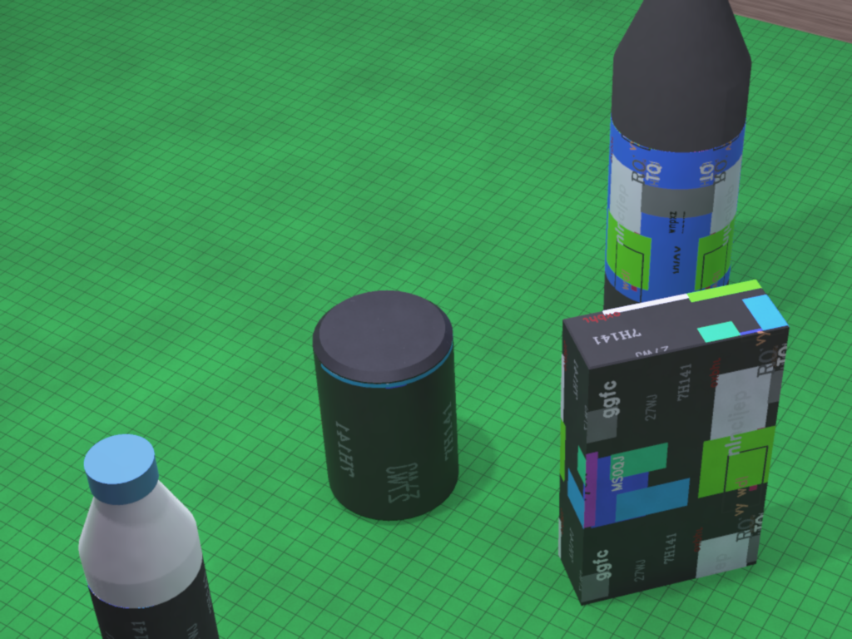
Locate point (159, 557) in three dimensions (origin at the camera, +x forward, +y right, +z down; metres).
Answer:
(0.674, -0.116, 0.104)

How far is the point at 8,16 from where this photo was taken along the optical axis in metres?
1.320

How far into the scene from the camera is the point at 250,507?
864 mm

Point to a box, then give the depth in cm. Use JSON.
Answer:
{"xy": [667, 438], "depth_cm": 73.7}

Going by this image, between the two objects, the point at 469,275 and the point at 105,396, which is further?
the point at 469,275

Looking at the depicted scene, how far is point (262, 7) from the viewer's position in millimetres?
1312

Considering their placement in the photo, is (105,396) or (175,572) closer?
(175,572)

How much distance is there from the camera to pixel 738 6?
9.786ft

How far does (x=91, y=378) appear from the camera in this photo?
3.128 ft

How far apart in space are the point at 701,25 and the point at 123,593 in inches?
16.38

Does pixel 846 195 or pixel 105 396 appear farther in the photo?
pixel 846 195

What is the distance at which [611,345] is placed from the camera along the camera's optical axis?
705mm

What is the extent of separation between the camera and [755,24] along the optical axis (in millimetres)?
1255

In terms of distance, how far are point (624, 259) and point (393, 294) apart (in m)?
0.162

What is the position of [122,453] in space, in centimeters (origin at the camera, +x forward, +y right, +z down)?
(66.4, -13.0, 5.7)

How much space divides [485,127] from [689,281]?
295 millimetres

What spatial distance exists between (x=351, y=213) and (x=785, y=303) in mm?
303

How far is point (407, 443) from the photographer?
31.90 inches
